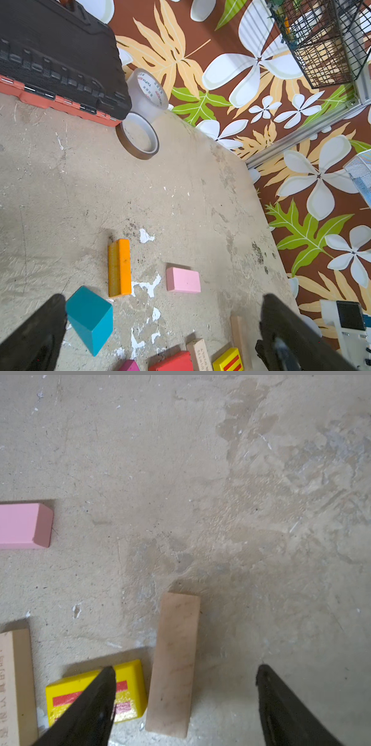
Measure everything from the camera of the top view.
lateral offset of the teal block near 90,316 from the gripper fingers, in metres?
0.069 to the left
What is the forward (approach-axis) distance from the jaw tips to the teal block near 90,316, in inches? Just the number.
2.9
